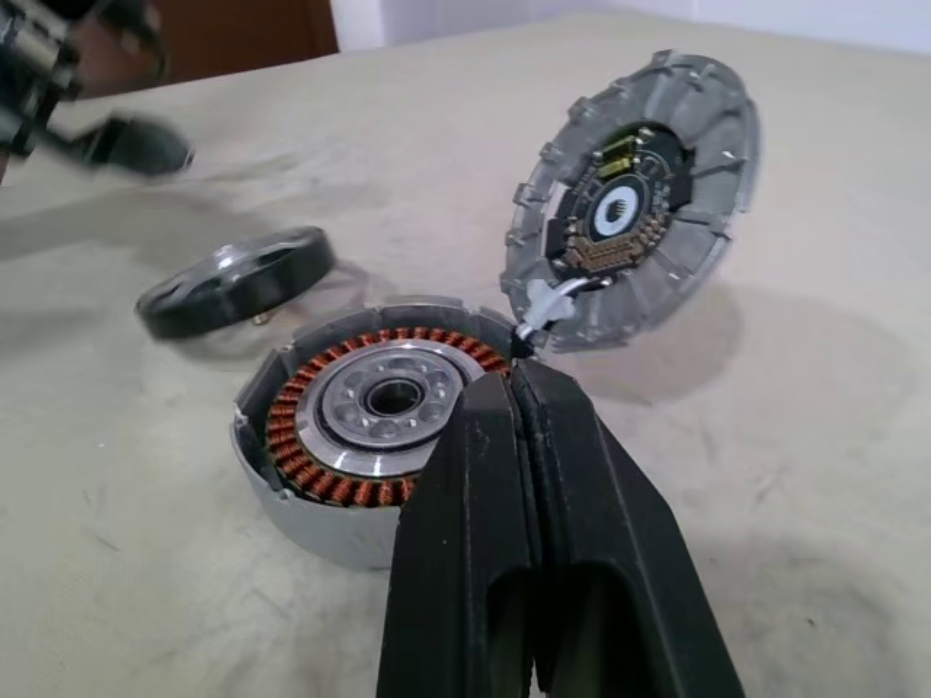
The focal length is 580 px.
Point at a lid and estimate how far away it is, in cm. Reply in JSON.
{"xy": [629, 202], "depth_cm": 16.9}
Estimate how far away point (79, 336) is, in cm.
27.1
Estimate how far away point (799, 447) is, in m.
0.18
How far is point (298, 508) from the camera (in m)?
0.15
